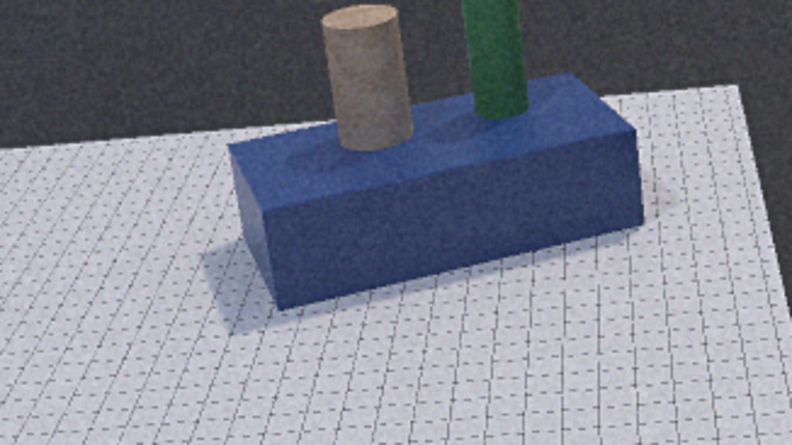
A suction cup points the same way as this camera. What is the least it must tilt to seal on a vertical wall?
23 degrees
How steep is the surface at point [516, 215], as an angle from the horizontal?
90 degrees
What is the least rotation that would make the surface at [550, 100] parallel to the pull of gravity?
90 degrees
